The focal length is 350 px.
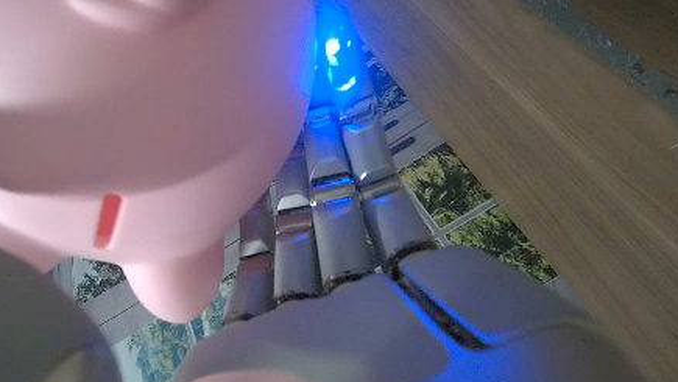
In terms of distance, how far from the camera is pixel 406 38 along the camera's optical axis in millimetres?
563

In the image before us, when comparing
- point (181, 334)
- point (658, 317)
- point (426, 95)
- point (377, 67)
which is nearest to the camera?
point (658, 317)

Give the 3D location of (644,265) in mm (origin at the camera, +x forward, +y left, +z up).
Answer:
(359, -264, -63)

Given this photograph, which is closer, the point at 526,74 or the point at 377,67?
the point at 526,74

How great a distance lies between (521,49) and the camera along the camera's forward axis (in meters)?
0.37

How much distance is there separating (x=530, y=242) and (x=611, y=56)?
0.26 meters

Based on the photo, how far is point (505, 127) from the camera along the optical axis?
44.7 cm

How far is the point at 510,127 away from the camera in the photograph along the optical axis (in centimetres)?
44.0

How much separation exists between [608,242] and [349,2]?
0.54m

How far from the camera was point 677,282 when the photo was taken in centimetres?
33.8

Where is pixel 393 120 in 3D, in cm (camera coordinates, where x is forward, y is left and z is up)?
(62.9, -8.6, 10.8)

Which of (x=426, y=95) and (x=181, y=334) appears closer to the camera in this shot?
(x=181, y=334)

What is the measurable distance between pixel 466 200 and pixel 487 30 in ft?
0.73

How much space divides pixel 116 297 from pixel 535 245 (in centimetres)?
64.9

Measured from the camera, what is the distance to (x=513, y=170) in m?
0.47

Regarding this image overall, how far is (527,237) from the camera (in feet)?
1.66

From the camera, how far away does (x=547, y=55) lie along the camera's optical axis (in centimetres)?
34.9

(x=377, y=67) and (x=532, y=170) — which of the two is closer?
(x=532, y=170)

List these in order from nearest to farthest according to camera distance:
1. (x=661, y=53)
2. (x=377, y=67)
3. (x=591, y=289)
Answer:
(x=661, y=53) → (x=591, y=289) → (x=377, y=67)

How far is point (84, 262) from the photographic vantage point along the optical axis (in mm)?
591

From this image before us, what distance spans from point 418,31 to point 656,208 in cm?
32.3

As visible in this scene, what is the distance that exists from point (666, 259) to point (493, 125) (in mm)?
197

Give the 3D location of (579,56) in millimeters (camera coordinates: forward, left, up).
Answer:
(323, -185, 96)
